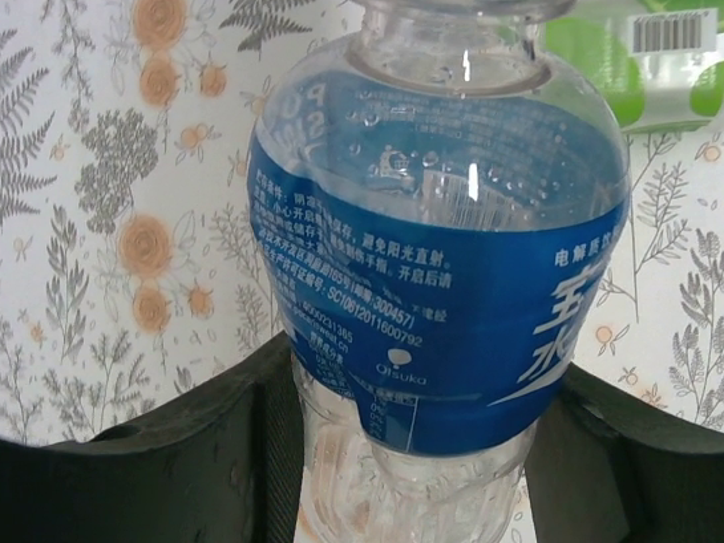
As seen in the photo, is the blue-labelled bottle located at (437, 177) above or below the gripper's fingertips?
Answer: In the photo, the blue-labelled bottle located at (437, 177) is above the gripper's fingertips.
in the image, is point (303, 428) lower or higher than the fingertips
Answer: In the image, point (303, 428) appears lower than the fingertips.
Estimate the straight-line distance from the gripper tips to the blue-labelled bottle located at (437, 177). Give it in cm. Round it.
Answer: That's about 9 cm.
